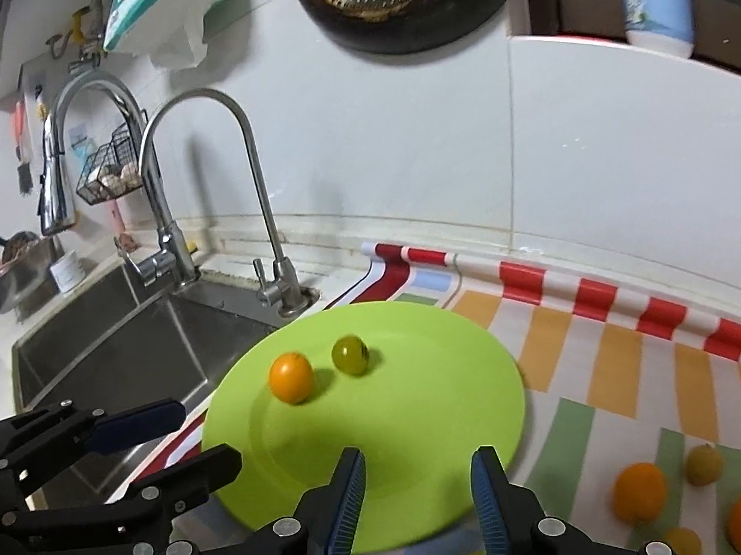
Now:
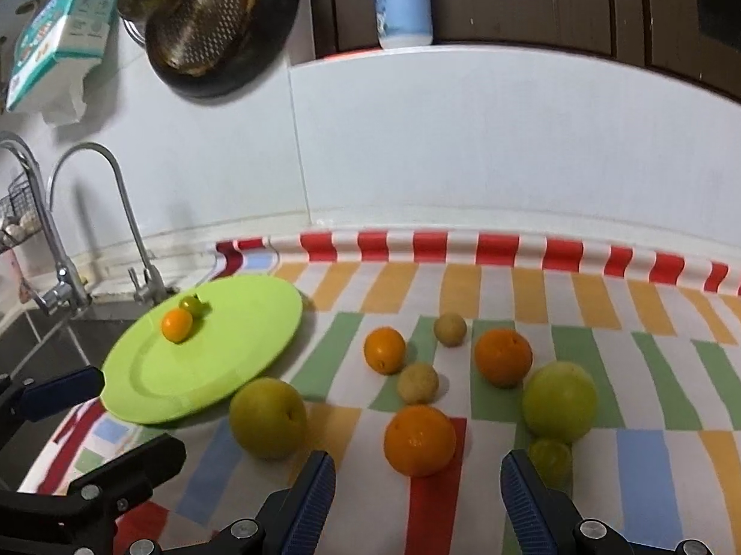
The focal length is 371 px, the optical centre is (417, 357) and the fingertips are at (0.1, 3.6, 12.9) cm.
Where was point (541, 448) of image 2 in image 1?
out of view
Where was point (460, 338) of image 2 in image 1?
[714, 480]
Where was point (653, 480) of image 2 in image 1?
out of view
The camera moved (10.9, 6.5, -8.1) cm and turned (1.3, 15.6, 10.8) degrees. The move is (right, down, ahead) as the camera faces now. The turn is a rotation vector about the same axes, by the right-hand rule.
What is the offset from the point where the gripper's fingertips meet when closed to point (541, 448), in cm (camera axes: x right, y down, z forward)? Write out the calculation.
Match in image 1: out of view, so can't triangulate
Depth by eye ≈ 18.9 cm
Right of the camera ≈ 6.7 cm
Down from the camera ≈ 4.9 cm
Offset = (right, down, depth) - fingertips = (6.7, 4.9, 18.9) - (0.1, 3.6, 12.9) = (6.6, 1.3, 6.0) cm
If I closed now, would that point be between the fingertips? no
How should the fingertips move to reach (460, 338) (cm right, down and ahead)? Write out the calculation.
Match in image 1: (714, 480)
Lens distortion: too large to triangulate
Depth by eye ≈ 29.0 cm
Right of the camera = (x - centre x) * depth / focal length = (460 - 417) * 29.0 / 371 = 3.4 cm
Down from the camera = (y - centre y) * depth / focal length = (338 - 357) * 29.0 / 371 = -1.5 cm
Offset = (right, down, depth) - fingertips = (3.4, -1.5, 29.0) - (0.1, 3.6, 12.9) = (3.3, -5.1, 16.1) cm
If I closed now, would that point be between the fingertips? no
